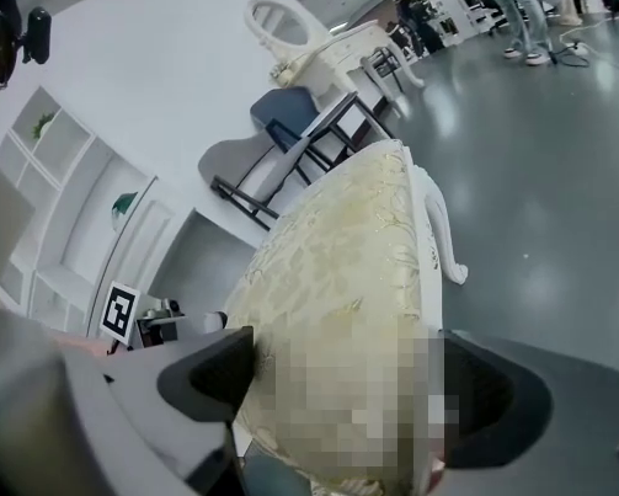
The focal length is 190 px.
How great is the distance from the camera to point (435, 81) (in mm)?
1102

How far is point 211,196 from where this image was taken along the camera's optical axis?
1.043 m

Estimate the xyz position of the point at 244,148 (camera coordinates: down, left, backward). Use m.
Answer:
(-0.589, 0.407, -1.030)

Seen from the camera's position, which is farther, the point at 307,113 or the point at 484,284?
the point at 307,113

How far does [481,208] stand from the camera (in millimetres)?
435

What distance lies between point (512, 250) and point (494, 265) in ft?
0.230

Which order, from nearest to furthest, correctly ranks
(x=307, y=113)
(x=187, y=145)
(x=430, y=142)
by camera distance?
(x=430, y=142), (x=187, y=145), (x=307, y=113)

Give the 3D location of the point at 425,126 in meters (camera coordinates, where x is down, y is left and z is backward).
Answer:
(-0.763, -0.686, -0.872)

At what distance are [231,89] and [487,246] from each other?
62.57 inches

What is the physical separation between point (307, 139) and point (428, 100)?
1.107 m

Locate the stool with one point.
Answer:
(341,244)

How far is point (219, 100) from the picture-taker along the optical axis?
3.152 feet

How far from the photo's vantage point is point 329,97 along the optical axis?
104.7 centimetres

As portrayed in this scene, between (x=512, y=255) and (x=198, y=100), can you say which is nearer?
(x=512, y=255)

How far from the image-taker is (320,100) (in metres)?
1.106

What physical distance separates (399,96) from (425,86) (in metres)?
0.336

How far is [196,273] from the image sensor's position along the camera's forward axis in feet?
3.382

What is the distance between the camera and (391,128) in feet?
3.857
